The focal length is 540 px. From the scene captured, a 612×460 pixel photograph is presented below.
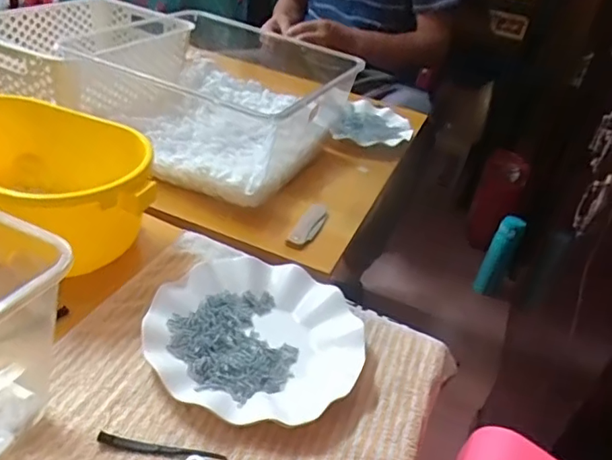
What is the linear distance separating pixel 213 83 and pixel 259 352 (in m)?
0.511

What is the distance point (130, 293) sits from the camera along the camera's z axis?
1.620 feet

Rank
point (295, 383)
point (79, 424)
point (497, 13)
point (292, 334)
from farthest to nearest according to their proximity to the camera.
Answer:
point (497, 13) → point (292, 334) → point (295, 383) → point (79, 424)

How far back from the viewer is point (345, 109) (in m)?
1.011

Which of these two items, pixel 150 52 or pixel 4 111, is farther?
pixel 150 52

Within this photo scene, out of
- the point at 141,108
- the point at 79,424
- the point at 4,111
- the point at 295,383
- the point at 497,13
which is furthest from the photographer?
the point at 497,13

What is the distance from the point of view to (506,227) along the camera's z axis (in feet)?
4.572

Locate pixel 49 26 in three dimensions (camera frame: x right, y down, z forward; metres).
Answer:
(-0.408, -0.323, 0.849)

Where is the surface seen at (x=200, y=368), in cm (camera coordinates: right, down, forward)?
(-8.3, 10.9, 41.9)

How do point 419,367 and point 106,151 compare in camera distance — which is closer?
point 419,367

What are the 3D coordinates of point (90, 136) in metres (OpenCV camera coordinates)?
(-0.227, -0.098, 0.561)

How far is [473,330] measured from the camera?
55.48 inches

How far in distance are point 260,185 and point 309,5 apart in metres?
0.912

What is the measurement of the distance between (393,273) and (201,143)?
2.775 feet

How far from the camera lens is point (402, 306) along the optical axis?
1.388m

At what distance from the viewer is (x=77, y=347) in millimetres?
429

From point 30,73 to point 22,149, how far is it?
0.165 m

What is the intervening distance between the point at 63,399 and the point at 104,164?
0.886 ft

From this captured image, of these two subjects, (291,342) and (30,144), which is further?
(30,144)

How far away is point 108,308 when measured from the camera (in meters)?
0.474

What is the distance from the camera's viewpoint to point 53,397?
39.1cm

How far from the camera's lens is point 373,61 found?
4.597ft

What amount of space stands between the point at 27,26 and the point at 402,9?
2.773 feet
